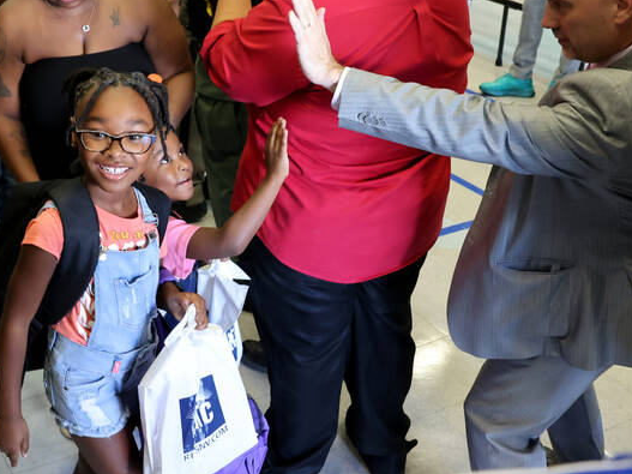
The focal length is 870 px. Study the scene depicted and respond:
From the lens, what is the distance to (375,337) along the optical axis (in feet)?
9.23

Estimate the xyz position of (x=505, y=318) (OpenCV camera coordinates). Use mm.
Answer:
(469, 201, 2324)

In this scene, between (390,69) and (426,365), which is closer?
(390,69)

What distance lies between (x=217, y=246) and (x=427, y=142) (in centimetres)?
60

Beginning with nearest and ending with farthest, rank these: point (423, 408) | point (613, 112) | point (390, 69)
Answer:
point (613, 112), point (390, 69), point (423, 408)

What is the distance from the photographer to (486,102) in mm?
2099

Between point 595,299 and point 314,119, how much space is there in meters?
0.83

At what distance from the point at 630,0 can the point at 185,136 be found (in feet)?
8.86

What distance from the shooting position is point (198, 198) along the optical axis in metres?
4.41

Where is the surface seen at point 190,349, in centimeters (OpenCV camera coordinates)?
(-31, 27, 212)

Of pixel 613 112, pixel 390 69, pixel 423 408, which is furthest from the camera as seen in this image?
pixel 423 408

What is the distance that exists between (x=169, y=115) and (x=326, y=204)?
1.69ft

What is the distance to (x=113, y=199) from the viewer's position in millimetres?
2106

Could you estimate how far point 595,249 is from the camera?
2.21 m

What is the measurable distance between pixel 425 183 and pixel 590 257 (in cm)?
54

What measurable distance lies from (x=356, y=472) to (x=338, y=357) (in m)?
0.53

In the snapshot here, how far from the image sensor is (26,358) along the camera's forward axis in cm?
230

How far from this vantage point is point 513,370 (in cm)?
248

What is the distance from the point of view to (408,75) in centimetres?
238

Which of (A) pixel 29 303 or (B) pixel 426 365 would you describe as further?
(B) pixel 426 365

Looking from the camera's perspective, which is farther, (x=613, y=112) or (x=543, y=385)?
(x=543, y=385)

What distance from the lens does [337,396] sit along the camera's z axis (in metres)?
2.80

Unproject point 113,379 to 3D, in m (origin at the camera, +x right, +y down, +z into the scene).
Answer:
(-0.51, 0.36, 2.18)
